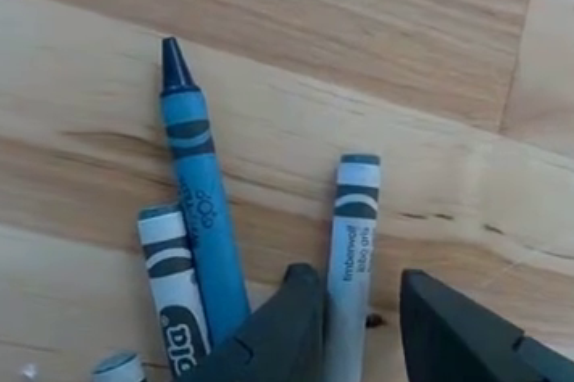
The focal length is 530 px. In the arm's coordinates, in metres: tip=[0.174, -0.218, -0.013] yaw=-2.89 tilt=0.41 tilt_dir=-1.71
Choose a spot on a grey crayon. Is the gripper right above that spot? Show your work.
Grey crayon: pixel (344, 313)
Spot straight below the gripper: (366, 289)
Error right in the picture ≈ -0.004 m
Error up in the picture ≈ -0.005 m
Picture right, in the arm's axes = (cos(yaw), sin(yaw)) = (cos(-2.89), sin(-2.89)) = (-0.969, -0.249)
Picture up, in the arm's axes = (-sin(yaw), cos(yaw)) = (0.249, -0.969)
Move = error right × picture right + error up × picture up = -0.004 × (-0.969, -0.249) + (-0.005) × (0.249, -0.969) = (0.003, 0.006) m
Target = tip + move = (0.174, -0.218) + (0.003, 0.006) = (0.177, -0.212) m
Length of the move = √(0.003² + 0.006²) = 0.007 m
Lined up (within 0.02 m)? 0.007 < 0.02, so yes
